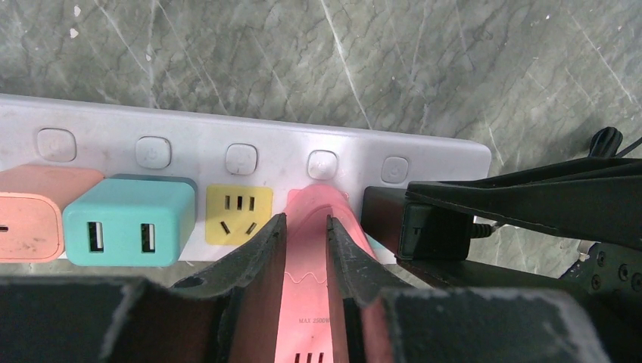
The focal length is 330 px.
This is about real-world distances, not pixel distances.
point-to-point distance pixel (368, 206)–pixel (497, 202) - 72 mm
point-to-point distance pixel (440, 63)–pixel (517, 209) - 129 mm
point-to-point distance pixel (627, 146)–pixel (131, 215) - 330 mm
